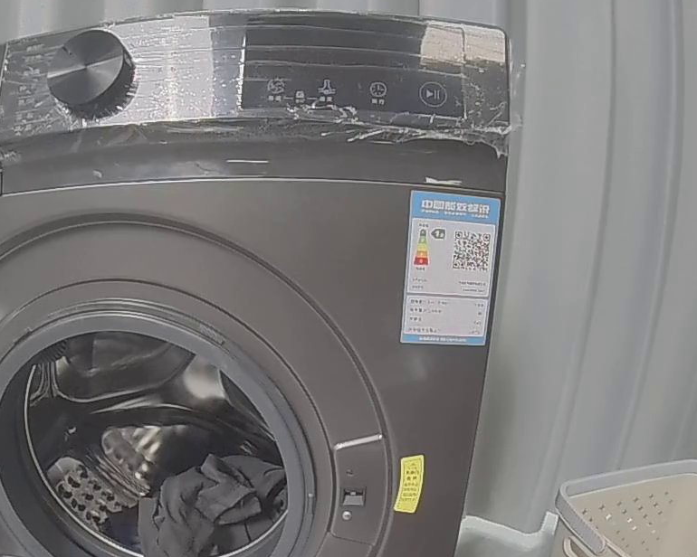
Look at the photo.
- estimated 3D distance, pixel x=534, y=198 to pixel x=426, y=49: 697 mm.
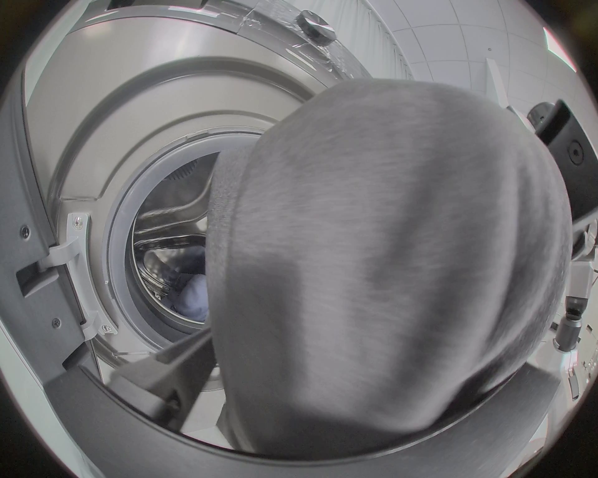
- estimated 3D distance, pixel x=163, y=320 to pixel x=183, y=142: 230 mm.
